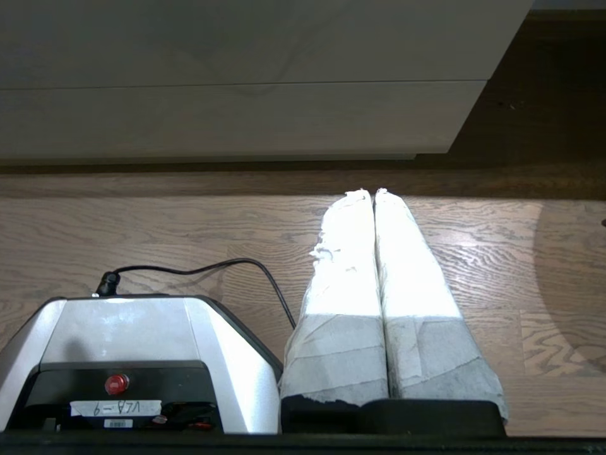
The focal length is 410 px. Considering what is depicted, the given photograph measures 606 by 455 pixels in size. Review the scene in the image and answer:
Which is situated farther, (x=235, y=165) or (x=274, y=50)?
(x=235, y=165)

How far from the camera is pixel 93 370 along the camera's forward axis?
61.3cm

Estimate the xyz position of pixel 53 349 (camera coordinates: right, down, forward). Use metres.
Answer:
(-0.363, 0.179, 0.626)

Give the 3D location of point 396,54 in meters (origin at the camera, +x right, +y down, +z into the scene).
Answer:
(0.124, -0.228, 0.529)

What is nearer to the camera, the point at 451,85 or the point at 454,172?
the point at 451,85

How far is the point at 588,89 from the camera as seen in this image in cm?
88.5

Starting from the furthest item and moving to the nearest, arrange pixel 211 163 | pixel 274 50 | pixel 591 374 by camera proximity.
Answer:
pixel 211 163 > pixel 591 374 > pixel 274 50

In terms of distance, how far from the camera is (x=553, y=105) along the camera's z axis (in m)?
0.886

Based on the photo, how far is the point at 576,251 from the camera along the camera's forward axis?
80.0 centimetres

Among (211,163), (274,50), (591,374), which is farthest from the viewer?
(211,163)

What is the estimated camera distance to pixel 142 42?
543 millimetres

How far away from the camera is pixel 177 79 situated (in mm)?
598

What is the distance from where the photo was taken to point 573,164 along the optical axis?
0.845m

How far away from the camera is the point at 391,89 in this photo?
0.591 m

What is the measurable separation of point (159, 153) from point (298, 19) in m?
0.462

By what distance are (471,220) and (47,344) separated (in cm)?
78.6

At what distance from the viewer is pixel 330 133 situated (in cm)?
73.7

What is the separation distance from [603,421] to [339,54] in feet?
2.701

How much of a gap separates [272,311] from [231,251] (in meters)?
0.159

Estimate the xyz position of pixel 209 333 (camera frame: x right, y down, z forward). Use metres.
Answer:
(-0.134, 0.153, 0.603)

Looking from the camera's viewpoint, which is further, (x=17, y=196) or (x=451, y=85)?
(x=17, y=196)

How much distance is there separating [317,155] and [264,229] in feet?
0.653

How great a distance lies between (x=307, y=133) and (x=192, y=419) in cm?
49.5
